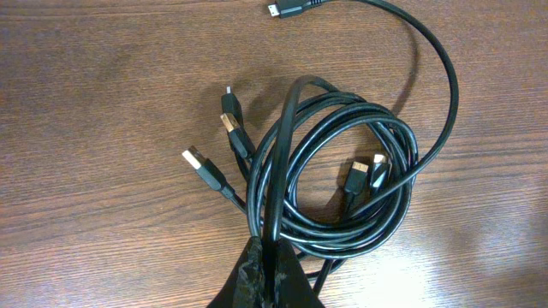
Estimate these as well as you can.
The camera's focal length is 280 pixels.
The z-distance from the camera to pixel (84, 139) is 21.4 cm.
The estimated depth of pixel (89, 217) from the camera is 21.1 cm.
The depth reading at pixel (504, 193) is 24.5 cm.
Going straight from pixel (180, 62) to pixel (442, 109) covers 22.9 cm.
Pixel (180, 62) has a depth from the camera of 22.5 cm.
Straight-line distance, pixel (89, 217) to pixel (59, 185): 3.4 cm.
